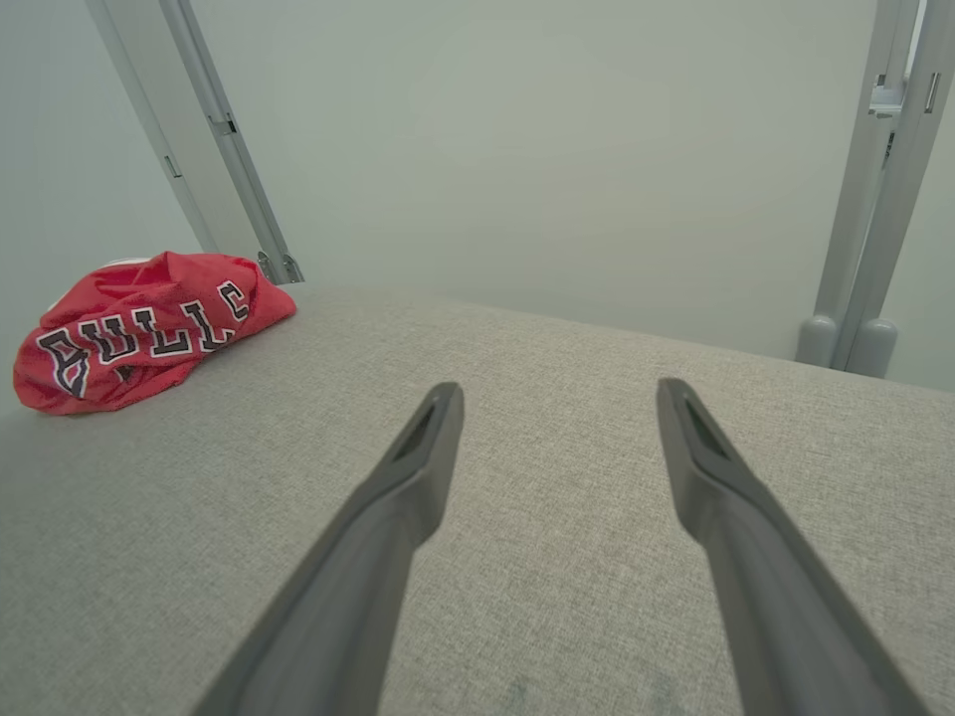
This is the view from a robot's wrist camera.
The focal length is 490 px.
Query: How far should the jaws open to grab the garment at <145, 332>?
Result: Around 9.8 centimetres.
